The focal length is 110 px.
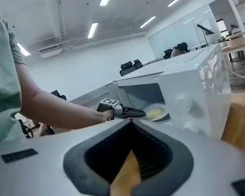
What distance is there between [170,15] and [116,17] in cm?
283.5

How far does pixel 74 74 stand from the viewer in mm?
4974

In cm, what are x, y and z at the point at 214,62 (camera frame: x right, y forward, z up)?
(24.9, 21.6, 8.3)

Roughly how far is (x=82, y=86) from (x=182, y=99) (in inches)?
212.10

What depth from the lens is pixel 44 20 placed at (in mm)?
2515

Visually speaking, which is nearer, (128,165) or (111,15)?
(128,165)

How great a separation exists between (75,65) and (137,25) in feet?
14.089

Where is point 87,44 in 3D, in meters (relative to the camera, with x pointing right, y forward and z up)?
(-1.781, 4.678, 2.534)

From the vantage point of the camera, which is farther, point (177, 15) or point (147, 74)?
point (177, 15)

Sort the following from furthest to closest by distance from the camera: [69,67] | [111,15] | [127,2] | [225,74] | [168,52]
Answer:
[69,67] > [111,15] > [127,2] > [168,52] > [225,74]

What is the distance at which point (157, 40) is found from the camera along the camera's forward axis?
5159 millimetres

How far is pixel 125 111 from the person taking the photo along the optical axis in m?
0.436

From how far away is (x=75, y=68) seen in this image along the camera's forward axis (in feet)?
16.304

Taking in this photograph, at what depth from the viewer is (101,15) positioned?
12.363ft

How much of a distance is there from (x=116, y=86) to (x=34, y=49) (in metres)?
5.238

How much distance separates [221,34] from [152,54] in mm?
4121

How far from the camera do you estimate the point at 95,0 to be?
2.660 metres

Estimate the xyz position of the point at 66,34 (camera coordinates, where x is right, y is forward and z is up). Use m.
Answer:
(-2.711, 4.103, 2.773)

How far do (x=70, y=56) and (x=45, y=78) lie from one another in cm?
158.6

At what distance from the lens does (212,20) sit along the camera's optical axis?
270.0cm

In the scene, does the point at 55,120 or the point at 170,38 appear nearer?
the point at 55,120

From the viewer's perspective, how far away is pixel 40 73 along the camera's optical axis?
437.3 cm

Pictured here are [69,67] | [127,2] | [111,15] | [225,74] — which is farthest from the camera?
[69,67]
